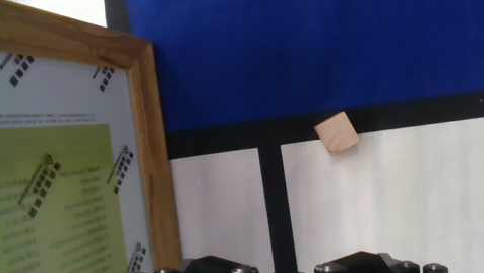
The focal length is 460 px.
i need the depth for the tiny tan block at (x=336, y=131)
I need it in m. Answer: about 0.401 meters
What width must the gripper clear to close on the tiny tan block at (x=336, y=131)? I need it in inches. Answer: about 1.2 inches
